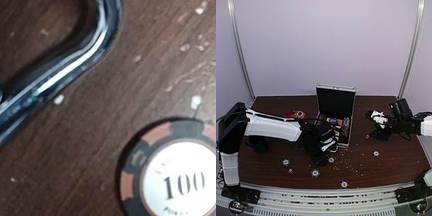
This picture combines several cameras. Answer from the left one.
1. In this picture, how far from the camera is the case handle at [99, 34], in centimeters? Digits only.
7.9
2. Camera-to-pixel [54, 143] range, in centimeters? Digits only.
9.0
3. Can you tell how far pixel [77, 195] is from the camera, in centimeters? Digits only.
9.1
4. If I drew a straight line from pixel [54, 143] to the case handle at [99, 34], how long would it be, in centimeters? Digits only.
3.5
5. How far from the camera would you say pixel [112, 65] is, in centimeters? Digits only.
9.0
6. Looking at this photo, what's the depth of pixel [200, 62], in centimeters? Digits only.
9.1
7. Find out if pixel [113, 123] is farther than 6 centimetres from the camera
yes
